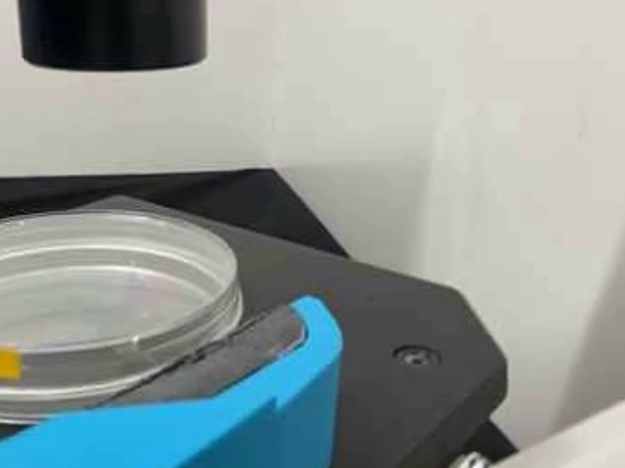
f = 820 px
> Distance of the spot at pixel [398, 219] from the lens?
26.0 in.
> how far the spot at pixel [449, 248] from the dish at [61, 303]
16.1 in.
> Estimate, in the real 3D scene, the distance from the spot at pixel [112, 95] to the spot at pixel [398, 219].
14.5 in.
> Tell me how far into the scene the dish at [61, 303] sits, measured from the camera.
8.5 in.
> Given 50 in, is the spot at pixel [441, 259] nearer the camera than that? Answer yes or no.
Yes.
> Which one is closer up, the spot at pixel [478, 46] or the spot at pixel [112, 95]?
The spot at pixel [478, 46].
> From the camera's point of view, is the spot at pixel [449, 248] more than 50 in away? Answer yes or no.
No.
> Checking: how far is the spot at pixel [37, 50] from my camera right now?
7.3 in.
